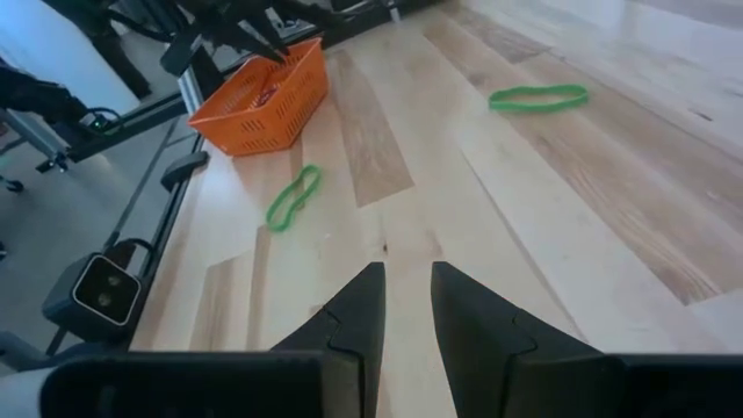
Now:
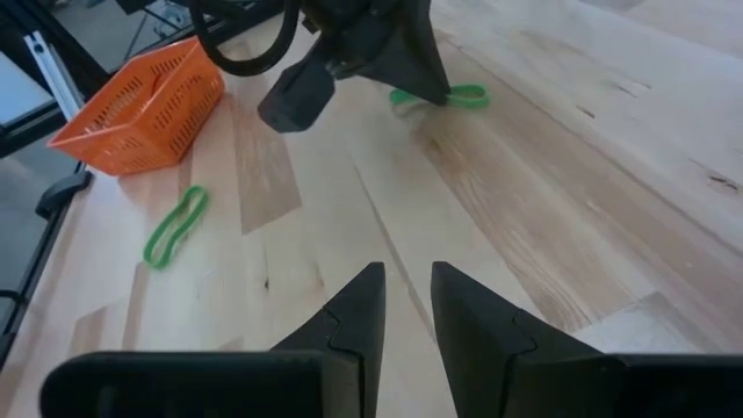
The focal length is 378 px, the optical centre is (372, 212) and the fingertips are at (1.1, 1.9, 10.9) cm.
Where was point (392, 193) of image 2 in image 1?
[504, 179]
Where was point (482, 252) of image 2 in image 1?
[597, 230]
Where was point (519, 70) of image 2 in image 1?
[625, 77]
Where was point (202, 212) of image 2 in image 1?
[317, 187]
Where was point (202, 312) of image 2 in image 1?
[323, 268]
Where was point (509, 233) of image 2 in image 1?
[624, 216]
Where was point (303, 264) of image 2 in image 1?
[420, 233]
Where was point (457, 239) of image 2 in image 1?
[572, 219]
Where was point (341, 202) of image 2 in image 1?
[453, 185]
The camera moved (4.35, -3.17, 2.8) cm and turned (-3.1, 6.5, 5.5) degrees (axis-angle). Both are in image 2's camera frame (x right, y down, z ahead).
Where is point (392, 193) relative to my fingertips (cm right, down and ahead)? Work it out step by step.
In image 1: (504, 179)
Lens distortion: small
Without the rotation = (504, 179) rotated by (3.1, -6.5, -5.5) degrees = (454, 149)
Shift in x = 454 − 392 = 62 px
Pixels from centre = 454 − 372 = 82 px
Depth = (focal length × move right − pixels from centre × move ahead) / shift = (378 × 4.35 − 82 × 2.8) / 62 = (1644.3 − 229.6) / 62 = 1414.7 / 62 = 22.8 cm
Right of the camera = (x − centre x) × depth / focal length = (392 − 372) × 22.8 / 378 = 1.2 cm
Down from the camera = (y − centre y) × depth / focal length = (193 − 212) × 22.8 / 378 = -1.1 cm
Offset = (right, down, depth) − fingertips = (1.2, -1.1, 22.8) − (1.1, 1.9, 10.9) = (0.1, -3.0, 11.9) cm
Between the fingers? no
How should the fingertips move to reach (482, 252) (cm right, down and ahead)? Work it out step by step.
In image 1: (597, 230)
Lens distortion: small
Without the rotation = (597, 230) rotated by (3.1, -6.5, -5.5) degrees = (542, 191)
Shift in y = 191 − 252 = -61 px
Pixels from centre = 191 − 212 = -21 px
Depth = (focal length × move down − pixels from centre × move ahead) / shift = (378 × (-3.17) − (-21) × 2.8) / (-61) = (-1198.26 − (-58.8)) / (-61) = -1139.46 / (-61) = 18.7 cm
Right of the camera = (x − centre x) × depth / focal length = (482 − 372) × 18.7 / 378 = 5.4 cm
Down from the camera = (y − centre y) × depth / focal length = (252 − 212) × 18.7 / 378 = 2.0 cm
Offset = (right, down, depth) − fingertips = (5.4, 2.0, 18.7) − (1.1, 1.9, 10.9) = (4.3, 0.1, 7.8) cm
Between the fingers? no
